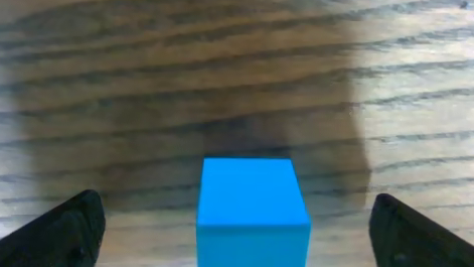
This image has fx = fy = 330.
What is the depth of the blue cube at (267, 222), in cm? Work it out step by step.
Real span ~ 2.5 cm
Opposite edges: (196, 222), (310, 222)
Span in pixels = 310 - 196 = 114 px
Depth = focal length * real span / span in pixels = 330 * 2.5 / 114 = 7.2 cm
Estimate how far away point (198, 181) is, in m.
0.10
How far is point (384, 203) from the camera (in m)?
0.09
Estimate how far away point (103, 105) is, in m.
0.09
